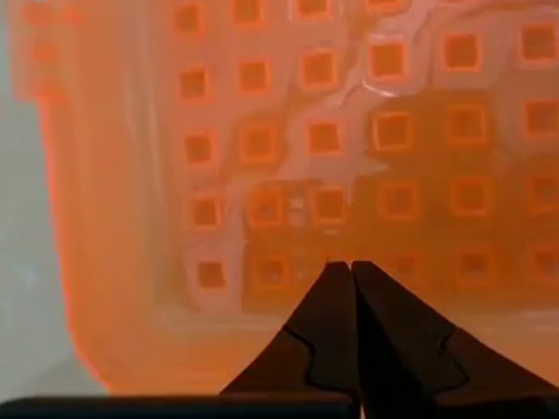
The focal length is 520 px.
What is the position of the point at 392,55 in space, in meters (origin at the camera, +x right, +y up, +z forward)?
(0.028, 0.038, 0.128)

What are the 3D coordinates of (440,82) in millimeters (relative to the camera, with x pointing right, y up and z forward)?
(40, 31, 126)

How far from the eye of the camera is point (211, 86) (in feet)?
0.467

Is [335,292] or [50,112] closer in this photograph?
[335,292]

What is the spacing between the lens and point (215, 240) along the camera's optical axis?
150 millimetres

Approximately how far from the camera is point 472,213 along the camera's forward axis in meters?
0.129

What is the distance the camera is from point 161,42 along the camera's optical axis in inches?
5.70

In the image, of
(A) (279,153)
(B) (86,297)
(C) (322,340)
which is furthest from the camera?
(B) (86,297)

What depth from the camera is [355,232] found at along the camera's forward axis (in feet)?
0.450

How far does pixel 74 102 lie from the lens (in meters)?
0.156

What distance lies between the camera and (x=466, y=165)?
127 millimetres

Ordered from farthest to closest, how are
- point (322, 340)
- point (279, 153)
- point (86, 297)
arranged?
point (86, 297)
point (279, 153)
point (322, 340)

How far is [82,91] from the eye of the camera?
15.5 cm

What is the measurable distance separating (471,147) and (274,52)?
5.6 centimetres

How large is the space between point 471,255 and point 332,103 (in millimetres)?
52

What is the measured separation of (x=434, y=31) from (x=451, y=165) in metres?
0.033

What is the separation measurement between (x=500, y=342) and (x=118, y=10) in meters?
0.137

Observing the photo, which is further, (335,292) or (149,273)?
(149,273)

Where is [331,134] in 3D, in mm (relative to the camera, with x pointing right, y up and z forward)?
(14, 20, 135)

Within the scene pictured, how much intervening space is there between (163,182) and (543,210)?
101 millimetres

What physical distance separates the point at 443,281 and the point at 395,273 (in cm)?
1.2

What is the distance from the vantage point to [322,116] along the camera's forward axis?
135mm

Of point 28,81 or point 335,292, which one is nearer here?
point 335,292
